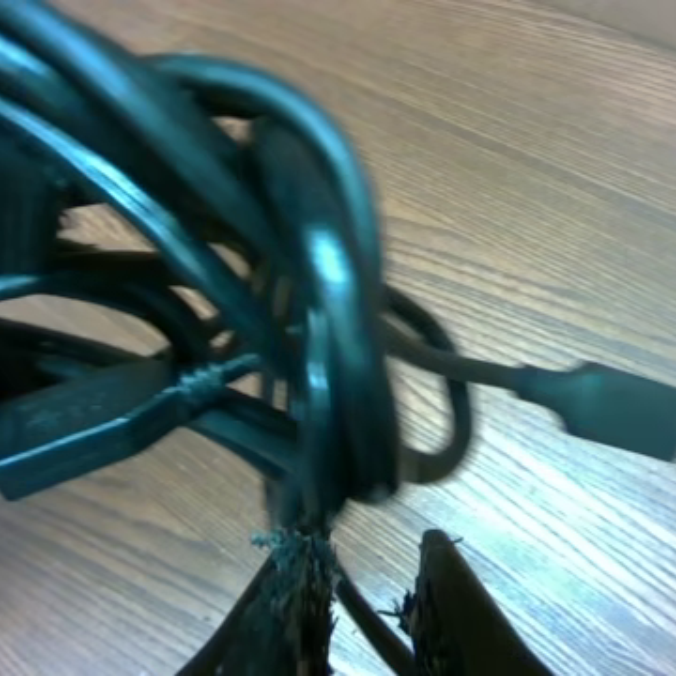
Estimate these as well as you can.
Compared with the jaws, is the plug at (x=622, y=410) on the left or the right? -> Right
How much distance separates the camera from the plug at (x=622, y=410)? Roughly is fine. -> Around 11 cm
